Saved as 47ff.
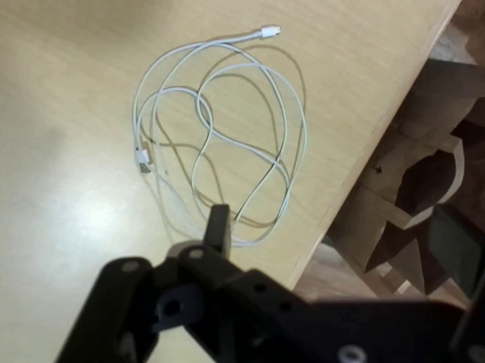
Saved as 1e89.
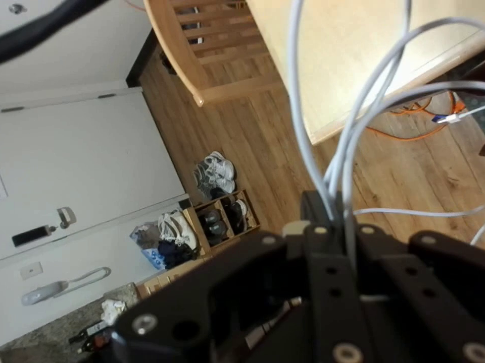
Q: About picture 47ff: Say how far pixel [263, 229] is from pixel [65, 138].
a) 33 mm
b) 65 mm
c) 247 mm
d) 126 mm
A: c
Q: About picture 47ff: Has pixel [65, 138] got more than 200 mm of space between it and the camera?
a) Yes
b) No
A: a
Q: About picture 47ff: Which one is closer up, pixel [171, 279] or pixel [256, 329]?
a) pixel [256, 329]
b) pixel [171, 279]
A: a
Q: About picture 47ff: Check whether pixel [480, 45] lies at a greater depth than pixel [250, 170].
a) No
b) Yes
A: b
